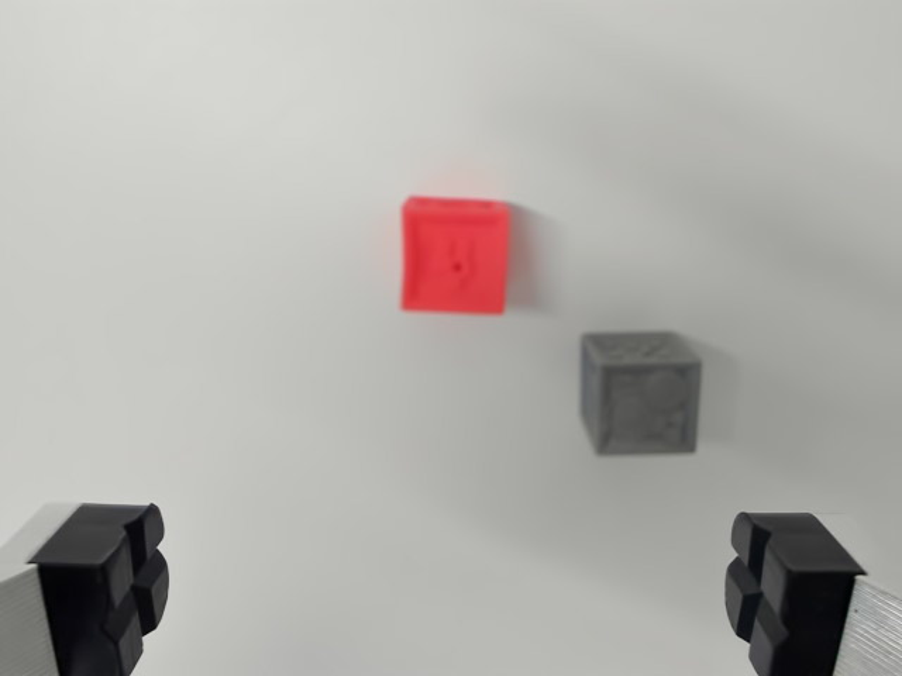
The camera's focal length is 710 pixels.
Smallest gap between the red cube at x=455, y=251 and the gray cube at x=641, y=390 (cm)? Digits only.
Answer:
5.6
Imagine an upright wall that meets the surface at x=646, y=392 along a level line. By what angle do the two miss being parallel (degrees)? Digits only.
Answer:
85
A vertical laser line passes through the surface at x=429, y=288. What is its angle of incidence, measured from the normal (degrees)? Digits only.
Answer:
11
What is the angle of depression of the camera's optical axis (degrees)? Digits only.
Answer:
74
